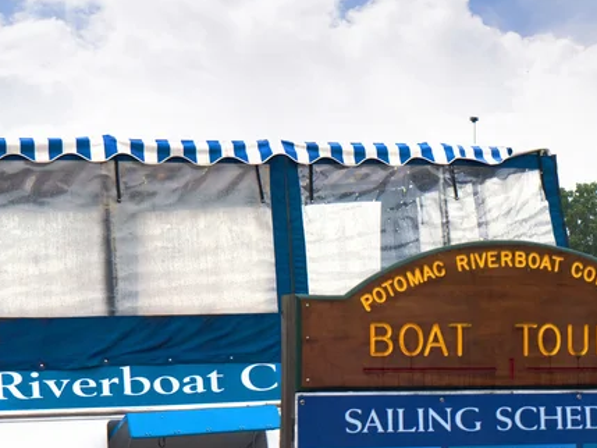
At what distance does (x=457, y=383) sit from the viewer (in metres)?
6.39

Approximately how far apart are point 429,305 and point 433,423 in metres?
0.63

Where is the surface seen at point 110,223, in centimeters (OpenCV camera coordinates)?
(-166, -1, 1047)

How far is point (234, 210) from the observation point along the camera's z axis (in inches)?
422

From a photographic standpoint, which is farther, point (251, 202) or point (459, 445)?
point (251, 202)

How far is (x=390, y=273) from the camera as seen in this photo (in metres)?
6.36

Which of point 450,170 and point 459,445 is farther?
point 450,170

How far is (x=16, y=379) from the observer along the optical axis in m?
9.91

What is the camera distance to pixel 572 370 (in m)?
6.54

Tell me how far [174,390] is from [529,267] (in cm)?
455

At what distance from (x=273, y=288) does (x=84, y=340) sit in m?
1.75

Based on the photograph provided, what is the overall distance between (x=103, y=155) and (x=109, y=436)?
2389 millimetres

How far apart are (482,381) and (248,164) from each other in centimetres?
478

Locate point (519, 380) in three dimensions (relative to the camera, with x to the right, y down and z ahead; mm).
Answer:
(1208, 855, 6466)

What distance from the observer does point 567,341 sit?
6551 mm

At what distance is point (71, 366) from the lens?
1010cm

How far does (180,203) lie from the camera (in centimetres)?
1064

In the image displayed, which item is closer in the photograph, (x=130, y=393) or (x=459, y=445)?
(x=459, y=445)

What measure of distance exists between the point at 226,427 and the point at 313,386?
3705mm

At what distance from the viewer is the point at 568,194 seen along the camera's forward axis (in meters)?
66.3

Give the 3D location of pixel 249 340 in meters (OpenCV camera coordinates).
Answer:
(-0.43, 1.03, 10.51)
